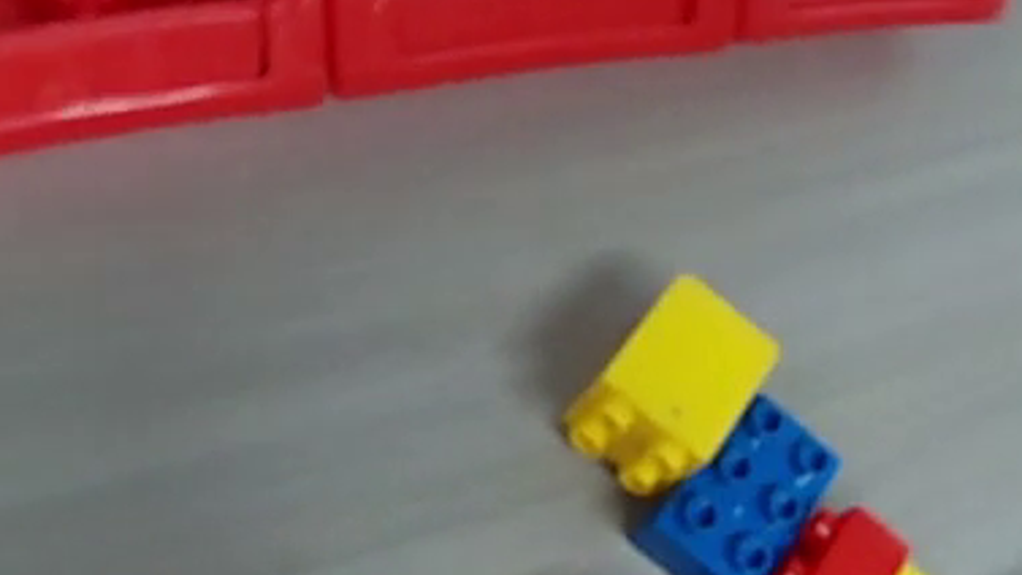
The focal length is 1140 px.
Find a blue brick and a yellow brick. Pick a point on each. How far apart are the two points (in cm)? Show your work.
Blue brick: at (725, 524), depth: about 26.3 cm
Yellow brick: at (665, 405), depth: about 26.1 cm
Difference across the image: about 3.4 cm
Depth difference = 26.3 - 26.1 = 0.2 cm
Total distance = sqrt(difference across the image^2 + depth difference^2) = sqrt(3.4^2 + 0.2^2) = 3.4 cm
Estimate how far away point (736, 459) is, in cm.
26.9
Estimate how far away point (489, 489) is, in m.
0.270
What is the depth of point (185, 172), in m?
0.285
